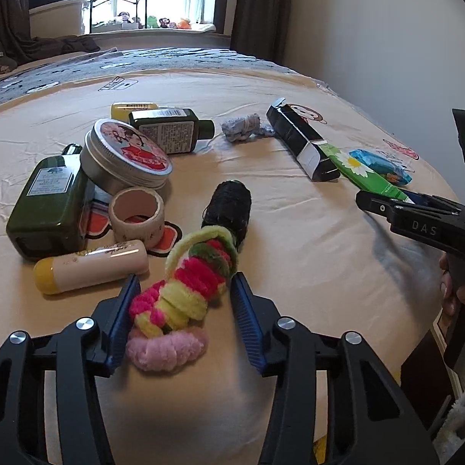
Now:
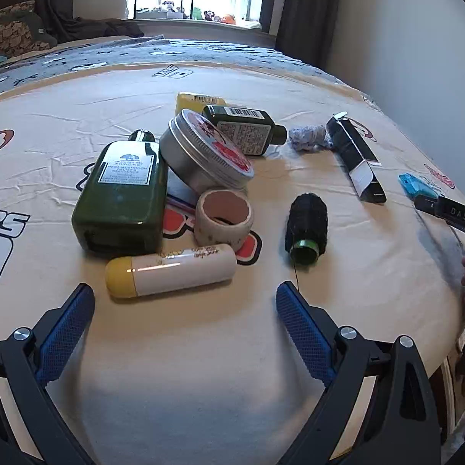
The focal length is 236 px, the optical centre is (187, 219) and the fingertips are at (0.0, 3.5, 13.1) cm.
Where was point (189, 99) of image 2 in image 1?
[121, 108]
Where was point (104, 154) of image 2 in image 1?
[37, 170]
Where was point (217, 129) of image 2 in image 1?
[138, 133]
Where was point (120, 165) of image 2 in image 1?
[46, 178]
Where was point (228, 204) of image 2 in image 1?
[141, 202]
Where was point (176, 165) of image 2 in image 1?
[90, 173]
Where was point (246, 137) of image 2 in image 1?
[171, 136]
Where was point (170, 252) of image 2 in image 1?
[86, 251]
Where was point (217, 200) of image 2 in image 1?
[128, 200]
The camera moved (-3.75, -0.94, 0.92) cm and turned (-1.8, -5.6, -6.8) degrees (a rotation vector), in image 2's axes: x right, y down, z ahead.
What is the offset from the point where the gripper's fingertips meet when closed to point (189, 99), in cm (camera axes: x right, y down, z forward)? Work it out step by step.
In image 1: (121, 108)
Lens distortion: too large to triangulate
Depth ≈ 23.1 cm
Right of the camera ≈ 0.3 cm
Down from the camera ≈ -13.0 cm
From the fingertips = (right, down, depth) - fingertips = (0.3, -13.0, 23.1) - (0.0, 3.5, 13.1) = (0.3, -16.5, 10.0) cm
Between the fingers? no
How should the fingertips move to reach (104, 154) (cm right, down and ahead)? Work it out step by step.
In image 1: (37, 170)
Lens distortion: too large to triangulate
Depth ≈ 14.6 cm
Right of the camera ≈ -5.5 cm
Down from the camera ≈ -4.4 cm
From the fingertips = (right, down, depth) - fingertips = (-5.5, -4.4, 14.6) - (0.0, 3.5, 13.1) = (-5.5, -7.9, 1.5) cm
Between the fingers? no
